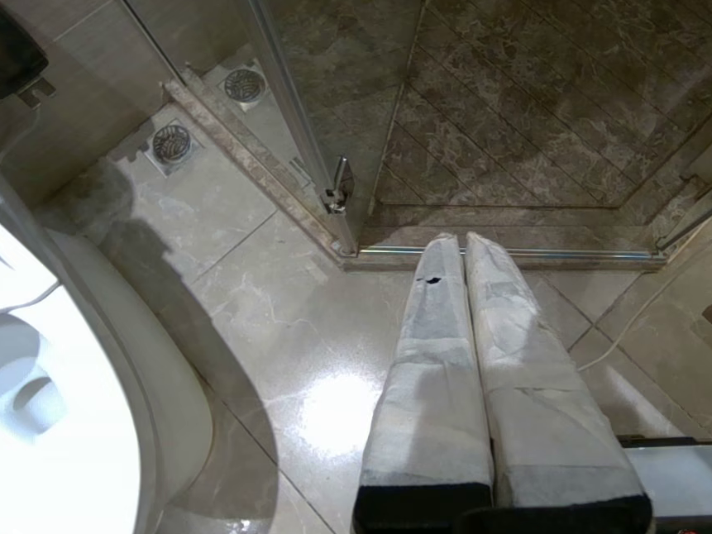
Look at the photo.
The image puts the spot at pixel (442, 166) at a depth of 43.4 inches.
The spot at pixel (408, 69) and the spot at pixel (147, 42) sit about 20.6 inches from each other.
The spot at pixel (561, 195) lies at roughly 41.5 inches from the camera.
